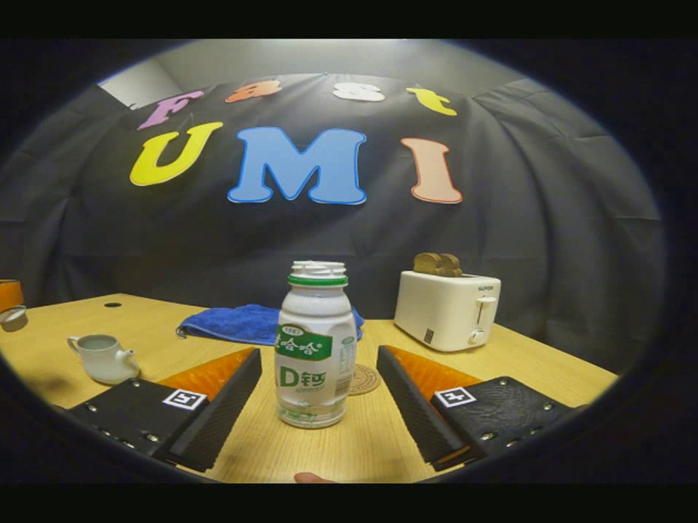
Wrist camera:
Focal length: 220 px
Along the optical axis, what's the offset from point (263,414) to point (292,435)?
Depth difference is -0.024 m.
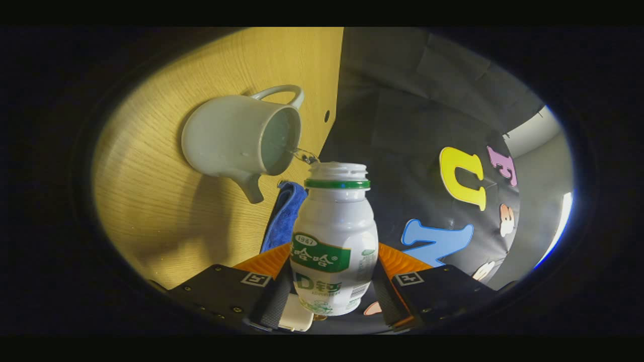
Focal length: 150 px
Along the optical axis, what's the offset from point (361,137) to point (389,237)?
Depth difference is -0.112 m.
